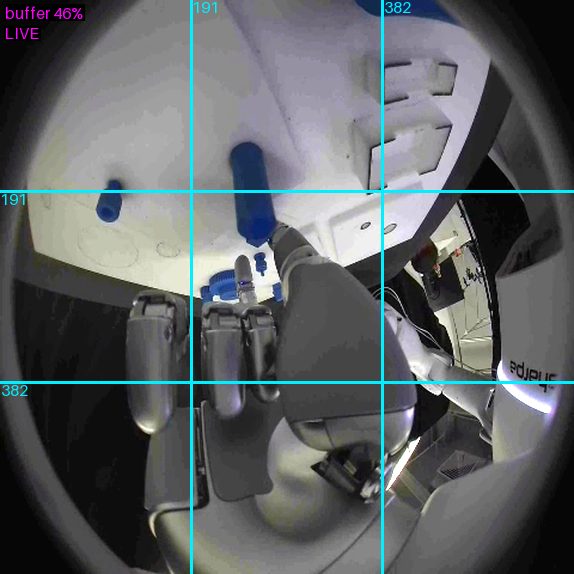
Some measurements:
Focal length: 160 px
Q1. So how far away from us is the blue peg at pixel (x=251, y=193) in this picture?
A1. about 0.058 meters

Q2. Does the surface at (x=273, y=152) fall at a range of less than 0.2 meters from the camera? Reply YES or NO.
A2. YES

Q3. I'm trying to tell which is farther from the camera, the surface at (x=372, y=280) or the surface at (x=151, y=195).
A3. the surface at (x=372, y=280)

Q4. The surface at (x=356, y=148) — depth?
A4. about 0.085 meters

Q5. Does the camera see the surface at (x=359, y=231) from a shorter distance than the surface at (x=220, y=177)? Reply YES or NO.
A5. NO

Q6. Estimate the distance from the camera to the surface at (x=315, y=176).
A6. about 0.109 meters

